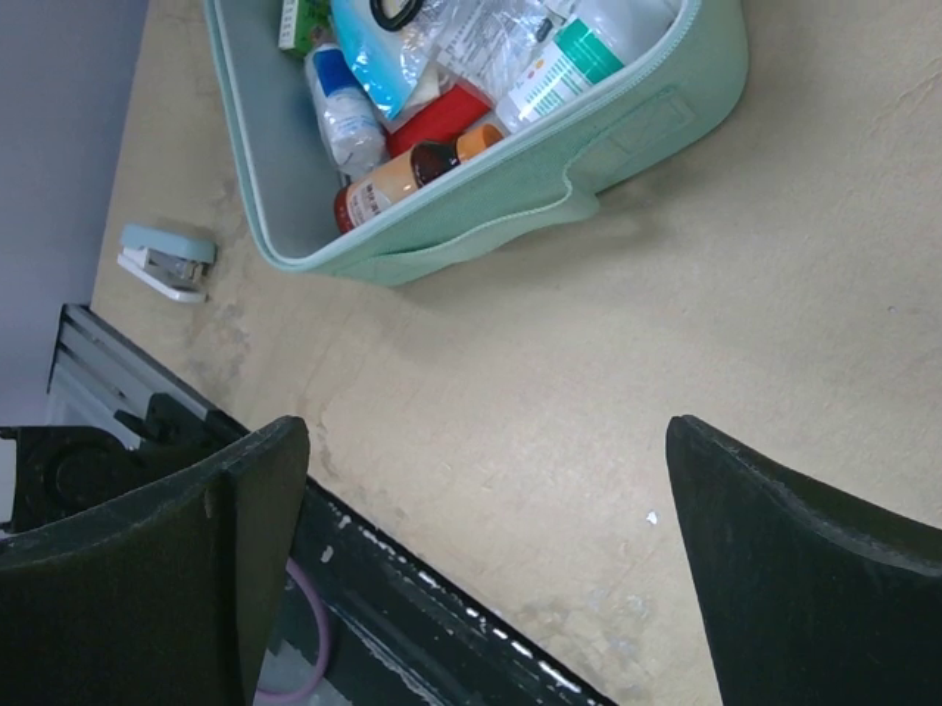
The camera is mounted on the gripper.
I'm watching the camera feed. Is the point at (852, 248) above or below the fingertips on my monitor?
In the image, the point at (852, 248) is above the fingertips.
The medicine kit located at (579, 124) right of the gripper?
Yep
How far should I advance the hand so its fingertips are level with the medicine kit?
Roughly 5.5 in ahead of the tips.
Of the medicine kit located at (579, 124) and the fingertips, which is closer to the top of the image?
The medicine kit located at (579, 124) is closer to the top edge than the fingertips.
